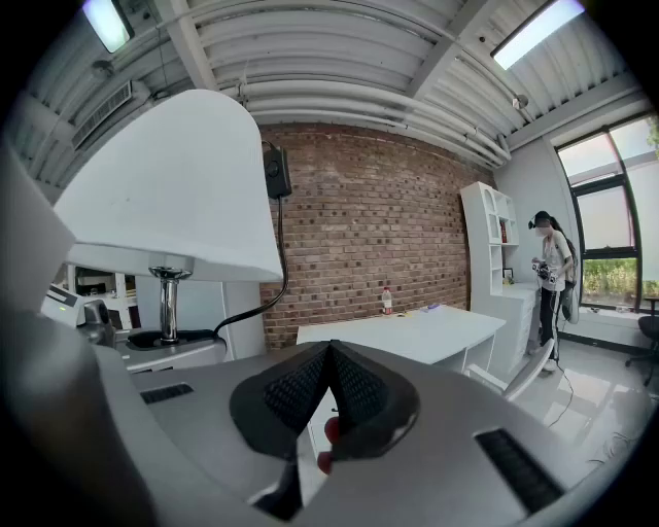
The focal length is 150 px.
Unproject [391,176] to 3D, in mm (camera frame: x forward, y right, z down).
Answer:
(1297, 570, -815)

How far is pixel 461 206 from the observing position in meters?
1.445

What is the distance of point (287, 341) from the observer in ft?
3.657

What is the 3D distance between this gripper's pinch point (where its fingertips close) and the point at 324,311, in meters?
1.106

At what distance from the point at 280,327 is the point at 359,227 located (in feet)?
3.282

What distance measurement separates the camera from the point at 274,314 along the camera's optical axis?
1.105 m

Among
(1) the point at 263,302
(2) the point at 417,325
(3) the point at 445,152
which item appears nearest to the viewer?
(2) the point at 417,325

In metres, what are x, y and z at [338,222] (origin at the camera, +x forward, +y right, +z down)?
(1.199, 0.057, -0.319)

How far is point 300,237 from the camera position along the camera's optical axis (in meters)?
1.149

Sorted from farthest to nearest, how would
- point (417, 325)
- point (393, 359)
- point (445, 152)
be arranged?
point (445, 152) → point (417, 325) → point (393, 359)

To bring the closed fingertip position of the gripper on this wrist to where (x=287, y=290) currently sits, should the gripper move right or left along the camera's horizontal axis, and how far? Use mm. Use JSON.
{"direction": "left", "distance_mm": 314}

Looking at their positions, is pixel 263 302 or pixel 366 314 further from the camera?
pixel 366 314

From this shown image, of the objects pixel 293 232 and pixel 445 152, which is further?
pixel 445 152

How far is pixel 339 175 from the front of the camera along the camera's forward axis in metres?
1.213

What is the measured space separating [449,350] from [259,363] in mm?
794

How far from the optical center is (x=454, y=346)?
0.550 metres

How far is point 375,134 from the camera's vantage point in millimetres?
1293

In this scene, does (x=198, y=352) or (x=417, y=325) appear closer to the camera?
(x=198, y=352)

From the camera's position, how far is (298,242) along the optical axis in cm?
114.5

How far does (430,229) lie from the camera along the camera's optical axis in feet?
4.412

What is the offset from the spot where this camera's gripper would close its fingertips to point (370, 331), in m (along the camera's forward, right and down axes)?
(0.739, 0.234, 0.345)

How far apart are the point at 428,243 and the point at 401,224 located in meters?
0.347

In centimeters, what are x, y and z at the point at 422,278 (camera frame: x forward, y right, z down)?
(131.0, 84.3, 13.9)

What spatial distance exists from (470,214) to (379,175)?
42.94 inches

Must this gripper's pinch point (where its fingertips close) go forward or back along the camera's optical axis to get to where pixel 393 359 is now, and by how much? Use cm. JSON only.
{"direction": "back", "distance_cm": 3.0}

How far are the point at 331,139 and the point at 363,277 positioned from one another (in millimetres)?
1282

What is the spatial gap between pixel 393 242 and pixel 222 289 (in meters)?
1.241
